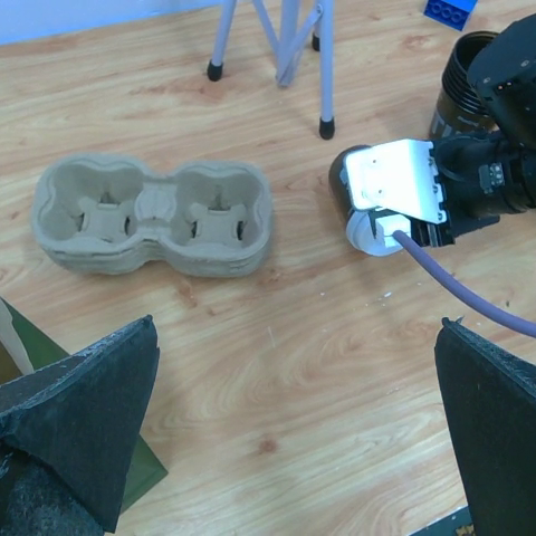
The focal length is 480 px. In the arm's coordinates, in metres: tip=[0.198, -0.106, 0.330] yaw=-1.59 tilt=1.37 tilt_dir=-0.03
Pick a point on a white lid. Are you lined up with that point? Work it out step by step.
White lid: pixel (363, 240)
Where the gripper would land if lowered straight down: (272, 454)
Error right in the image ≈ 0.059 m
Error up in the image ≈ 0.136 m
Image right, in the arm's axes = (cos(yaw), sin(yaw)) = (cos(-1.59), sin(-1.59)) = (-0.019, -1.000)
Image up, in the arm's axes = (-sin(yaw), cos(yaw)) = (1.000, -0.019)
Move = error right * image right + error up * image up = 0.059 * (-0.019, -1.000) + 0.136 * (1.000, -0.019) = (0.135, -0.062) m
Goal = tip + move = (0.198, -0.106) + (0.135, -0.062) = (0.333, -0.168) m
Distance to move = sqrt(0.135^2 + (-0.062)^2) = 0.149 m
Lined up (within 0.02 m)? 0.149 >= 0.02, so no
